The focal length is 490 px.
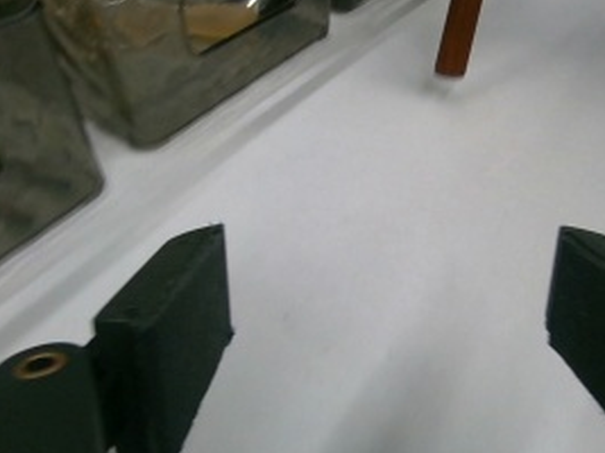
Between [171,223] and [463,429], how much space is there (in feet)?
0.43

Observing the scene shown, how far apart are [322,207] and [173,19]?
3.79 inches

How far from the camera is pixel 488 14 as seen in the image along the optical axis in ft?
1.09

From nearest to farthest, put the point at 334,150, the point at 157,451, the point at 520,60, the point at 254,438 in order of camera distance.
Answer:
the point at 157,451 < the point at 254,438 < the point at 334,150 < the point at 520,60

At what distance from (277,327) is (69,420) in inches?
4.48

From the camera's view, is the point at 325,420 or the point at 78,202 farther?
the point at 78,202

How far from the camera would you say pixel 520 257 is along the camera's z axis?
0.617 feet

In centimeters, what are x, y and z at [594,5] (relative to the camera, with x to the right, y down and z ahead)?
(21.8, -16.5, 34.6)

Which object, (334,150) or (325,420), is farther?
(334,150)

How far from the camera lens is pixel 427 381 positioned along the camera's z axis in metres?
0.15

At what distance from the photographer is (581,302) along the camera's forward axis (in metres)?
0.08

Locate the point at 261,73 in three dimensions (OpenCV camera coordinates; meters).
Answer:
(-0.021, -0.082, 0.268)

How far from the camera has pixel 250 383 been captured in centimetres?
15.5

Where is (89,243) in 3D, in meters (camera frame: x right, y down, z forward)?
(-0.080, 0.006, 0.194)

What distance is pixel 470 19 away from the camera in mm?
231

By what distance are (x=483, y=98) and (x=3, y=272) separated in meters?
0.24

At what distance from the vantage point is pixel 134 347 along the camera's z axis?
68mm

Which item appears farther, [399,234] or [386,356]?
[399,234]

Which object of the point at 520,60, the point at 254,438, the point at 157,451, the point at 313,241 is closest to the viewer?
the point at 157,451

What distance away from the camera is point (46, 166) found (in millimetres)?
184

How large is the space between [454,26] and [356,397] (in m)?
0.18

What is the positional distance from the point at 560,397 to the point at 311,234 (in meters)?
0.10

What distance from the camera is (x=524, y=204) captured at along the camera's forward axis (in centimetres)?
20.7
